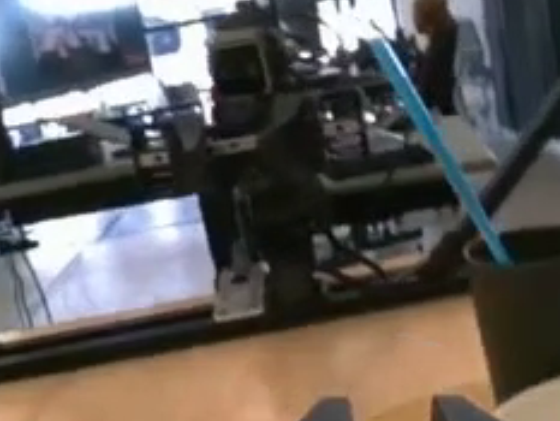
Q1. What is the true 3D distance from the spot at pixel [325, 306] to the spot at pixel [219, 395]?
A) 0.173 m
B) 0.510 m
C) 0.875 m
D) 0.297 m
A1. A

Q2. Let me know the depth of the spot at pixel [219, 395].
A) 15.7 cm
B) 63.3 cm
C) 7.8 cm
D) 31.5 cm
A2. B

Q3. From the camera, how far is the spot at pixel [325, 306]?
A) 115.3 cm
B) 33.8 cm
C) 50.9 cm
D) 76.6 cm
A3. D

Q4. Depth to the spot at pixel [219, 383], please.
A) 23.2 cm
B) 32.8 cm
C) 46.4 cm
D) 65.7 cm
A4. D

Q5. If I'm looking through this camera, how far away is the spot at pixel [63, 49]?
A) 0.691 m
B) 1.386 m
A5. B

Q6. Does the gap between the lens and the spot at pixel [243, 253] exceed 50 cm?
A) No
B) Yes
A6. B

